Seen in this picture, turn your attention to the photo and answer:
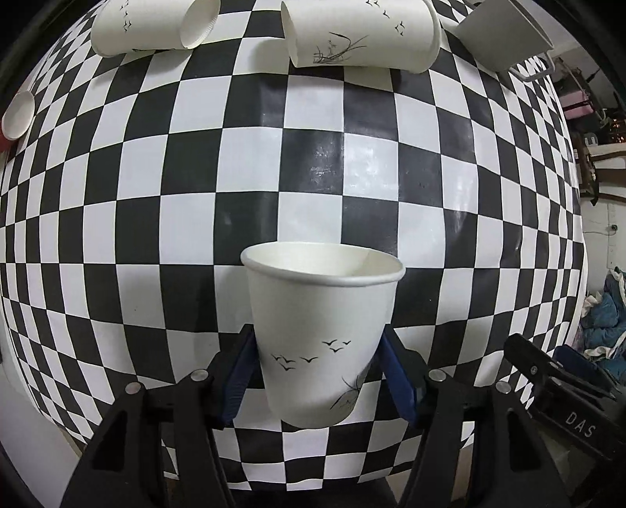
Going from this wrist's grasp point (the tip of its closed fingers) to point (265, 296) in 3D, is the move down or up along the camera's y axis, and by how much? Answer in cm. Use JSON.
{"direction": "up", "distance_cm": 2.3}

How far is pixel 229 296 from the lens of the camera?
0.142m

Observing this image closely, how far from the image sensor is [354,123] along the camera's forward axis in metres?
0.139

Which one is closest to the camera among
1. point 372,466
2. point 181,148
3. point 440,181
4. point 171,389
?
point 171,389

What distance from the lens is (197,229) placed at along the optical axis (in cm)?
13.3

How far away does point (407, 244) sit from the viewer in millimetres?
155

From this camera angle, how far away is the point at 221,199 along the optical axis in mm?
134

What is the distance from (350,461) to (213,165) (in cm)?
27.8

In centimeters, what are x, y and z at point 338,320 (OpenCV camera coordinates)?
(0.8, 1.9, 8.0)

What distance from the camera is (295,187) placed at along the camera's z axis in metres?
0.139

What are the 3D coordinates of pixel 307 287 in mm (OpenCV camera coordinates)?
(-2, 7, 76)

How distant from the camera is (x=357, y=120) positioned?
0.456 feet

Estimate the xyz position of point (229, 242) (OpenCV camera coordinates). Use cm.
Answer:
(-5.1, -1.4, 13.8)

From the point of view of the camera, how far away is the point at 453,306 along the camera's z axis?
168 mm

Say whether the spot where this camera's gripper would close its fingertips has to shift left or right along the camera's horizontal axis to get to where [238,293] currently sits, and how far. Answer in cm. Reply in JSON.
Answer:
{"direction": "left", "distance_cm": 4.7}

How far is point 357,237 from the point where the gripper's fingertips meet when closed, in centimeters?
6.1

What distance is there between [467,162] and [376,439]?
0.259 meters

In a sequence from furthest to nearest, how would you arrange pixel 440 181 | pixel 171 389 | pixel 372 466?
pixel 372 466 > pixel 440 181 > pixel 171 389

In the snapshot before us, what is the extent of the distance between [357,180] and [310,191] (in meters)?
0.031

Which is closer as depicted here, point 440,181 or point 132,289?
point 132,289

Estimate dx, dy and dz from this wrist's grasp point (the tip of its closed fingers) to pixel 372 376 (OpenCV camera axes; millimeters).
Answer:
(44, 51, 35)

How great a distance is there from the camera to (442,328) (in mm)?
169

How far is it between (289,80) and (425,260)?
16.0 centimetres

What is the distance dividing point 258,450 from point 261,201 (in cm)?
20.2

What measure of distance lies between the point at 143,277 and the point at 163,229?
36 mm

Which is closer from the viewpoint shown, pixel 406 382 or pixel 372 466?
pixel 406 382
